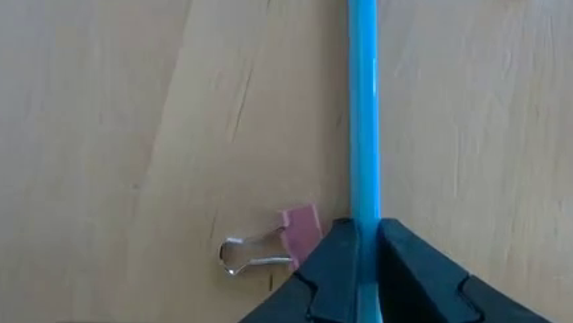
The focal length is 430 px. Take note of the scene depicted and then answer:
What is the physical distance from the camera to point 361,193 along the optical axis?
4.07 inches

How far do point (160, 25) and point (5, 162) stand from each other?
0.144 ft

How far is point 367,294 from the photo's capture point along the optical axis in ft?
0.31

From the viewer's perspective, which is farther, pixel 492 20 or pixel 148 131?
pixel 492 20

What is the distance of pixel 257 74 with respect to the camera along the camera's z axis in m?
0.10

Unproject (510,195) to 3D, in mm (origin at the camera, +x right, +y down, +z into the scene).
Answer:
(62, 9, 114)

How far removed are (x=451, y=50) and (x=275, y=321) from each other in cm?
9.0

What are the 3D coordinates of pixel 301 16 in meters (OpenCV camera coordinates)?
(0.004, -0.036, 0.106)

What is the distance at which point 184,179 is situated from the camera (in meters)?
0.10

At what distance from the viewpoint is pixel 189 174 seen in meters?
0.10

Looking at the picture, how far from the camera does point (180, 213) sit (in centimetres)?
9.7

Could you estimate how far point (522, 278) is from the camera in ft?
0.37

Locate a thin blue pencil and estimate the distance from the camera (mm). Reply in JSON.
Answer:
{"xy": [361, 80], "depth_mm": 105}

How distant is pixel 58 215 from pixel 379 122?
7.6cm

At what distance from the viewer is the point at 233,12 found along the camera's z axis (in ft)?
0.34

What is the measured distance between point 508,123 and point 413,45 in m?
0.04

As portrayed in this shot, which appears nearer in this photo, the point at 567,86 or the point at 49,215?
the point at 49,215

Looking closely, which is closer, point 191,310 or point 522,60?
point 191,310
